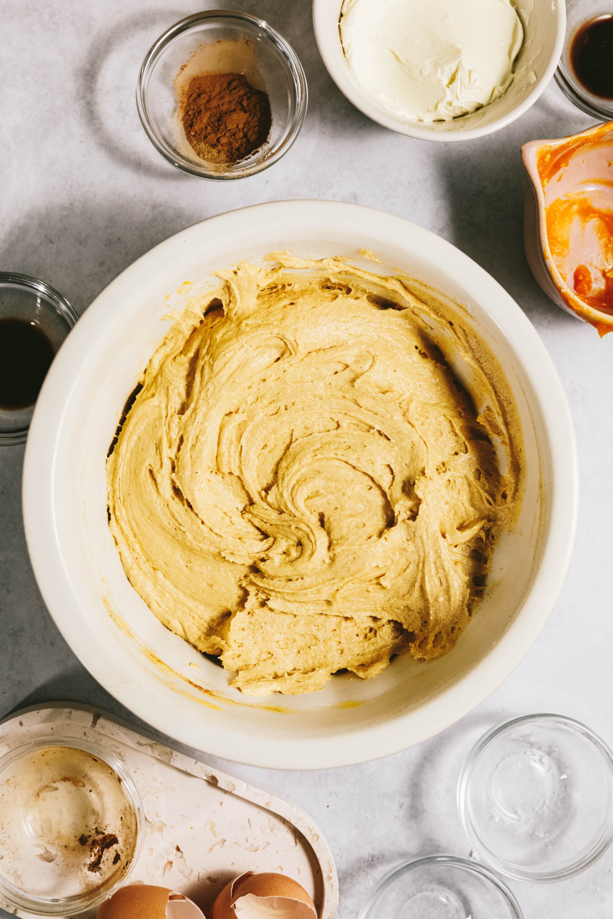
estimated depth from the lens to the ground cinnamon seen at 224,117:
17.9 inches
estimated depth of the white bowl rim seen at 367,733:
15.3 inches
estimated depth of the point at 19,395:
18.1 inches
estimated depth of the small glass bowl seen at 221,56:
18.2 inches
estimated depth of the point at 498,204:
18.6 inches
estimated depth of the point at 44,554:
15.0 inches
